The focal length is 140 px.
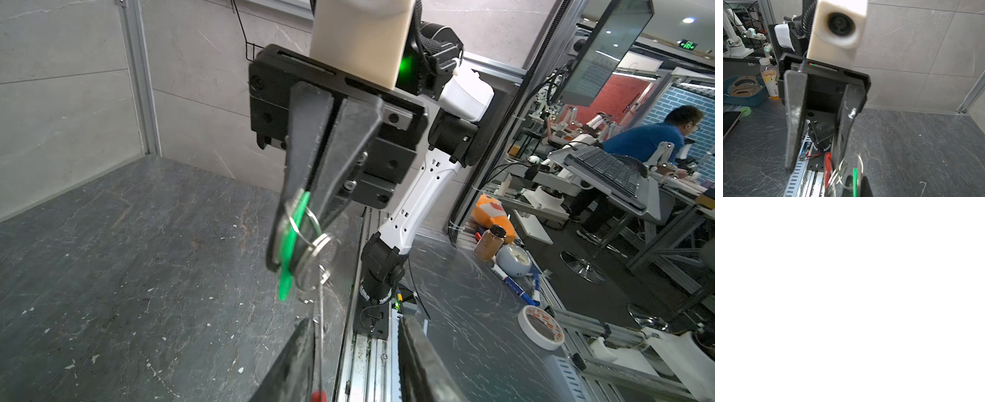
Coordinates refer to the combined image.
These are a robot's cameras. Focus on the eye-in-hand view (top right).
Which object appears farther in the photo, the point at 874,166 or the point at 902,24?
the point at 902,24

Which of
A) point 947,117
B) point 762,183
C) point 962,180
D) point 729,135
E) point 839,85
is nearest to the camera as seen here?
point 839,85

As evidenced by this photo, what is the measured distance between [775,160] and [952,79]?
89.3 cm

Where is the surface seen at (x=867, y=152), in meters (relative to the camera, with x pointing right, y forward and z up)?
(0.052, 0.538, -0.205)

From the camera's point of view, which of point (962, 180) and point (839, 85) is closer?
point (839, 85)

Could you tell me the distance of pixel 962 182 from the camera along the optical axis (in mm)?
466

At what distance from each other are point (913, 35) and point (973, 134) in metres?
0.533

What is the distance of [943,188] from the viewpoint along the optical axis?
1.470ft

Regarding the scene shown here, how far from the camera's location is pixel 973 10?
545 mm

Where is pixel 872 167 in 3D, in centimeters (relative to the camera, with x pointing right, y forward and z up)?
(6.8, 49.3, -24.0)

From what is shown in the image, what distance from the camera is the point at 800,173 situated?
0.467 meters

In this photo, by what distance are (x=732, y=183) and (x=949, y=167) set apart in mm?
758

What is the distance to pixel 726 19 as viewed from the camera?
37.70 inches

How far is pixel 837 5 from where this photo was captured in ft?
0.246

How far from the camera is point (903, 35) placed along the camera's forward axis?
2.000ft

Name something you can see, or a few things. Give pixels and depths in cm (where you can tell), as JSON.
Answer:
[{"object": "red sleeve", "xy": [827, 167]}, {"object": "tabletop", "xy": [935, 151], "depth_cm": 55.7}, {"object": "bottle", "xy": [770, 80], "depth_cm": 67.3}]

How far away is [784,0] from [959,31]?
2.433 feet

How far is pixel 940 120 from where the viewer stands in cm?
69.4
